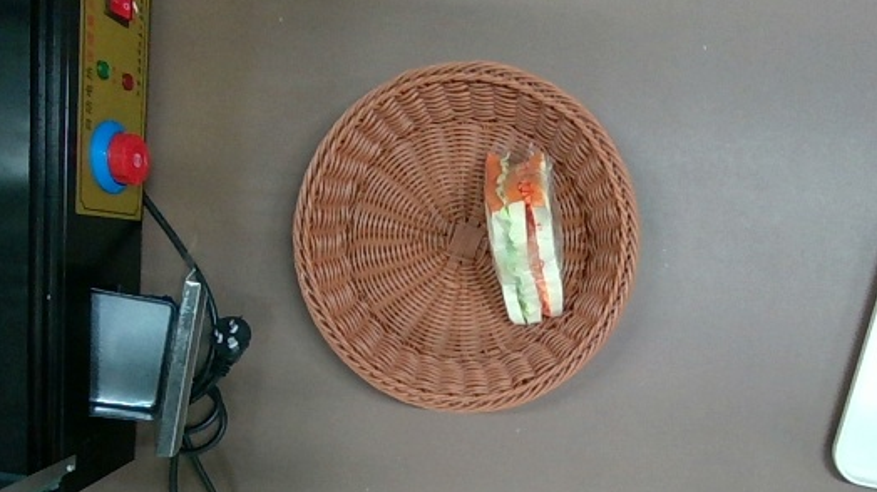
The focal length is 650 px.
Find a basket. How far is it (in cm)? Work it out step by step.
Pixel: (392, 251)
Opposite edges: (466, 62), (466, 410)
Span in pixels = 410 - 62 = 348 px
Real span ≈ 29.1 cm
Distance = focal length × real span / span in pixels = 650 × 29.1 / 348 = 54.4 cm
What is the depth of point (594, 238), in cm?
58.0
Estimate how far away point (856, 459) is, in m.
0.618
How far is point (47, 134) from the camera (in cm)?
45.8
